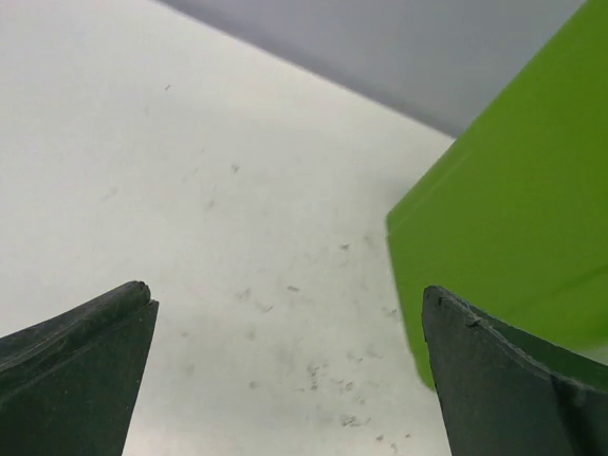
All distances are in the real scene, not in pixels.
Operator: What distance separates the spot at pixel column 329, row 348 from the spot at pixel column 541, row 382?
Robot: ~39.8 cm
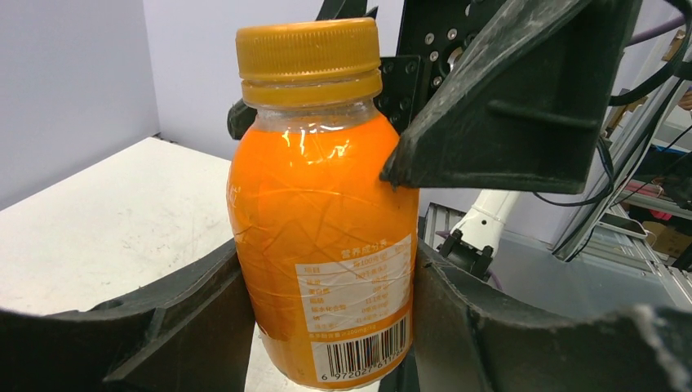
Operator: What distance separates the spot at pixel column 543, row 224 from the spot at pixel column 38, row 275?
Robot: ~93.3 cm
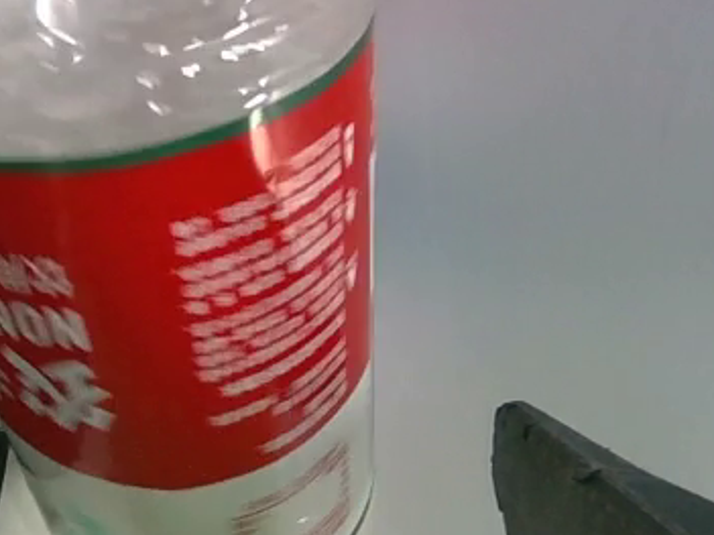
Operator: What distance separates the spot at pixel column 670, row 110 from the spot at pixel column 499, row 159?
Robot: ~2.8 cm
